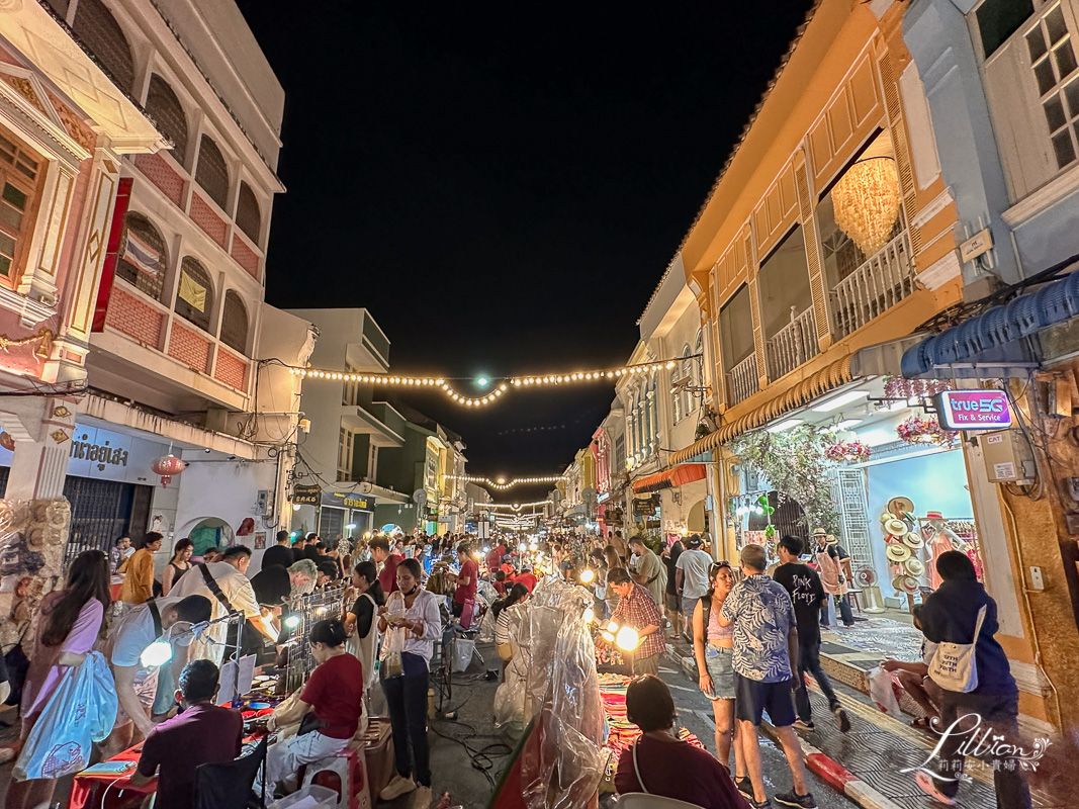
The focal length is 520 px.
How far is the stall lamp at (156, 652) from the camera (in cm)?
446.9
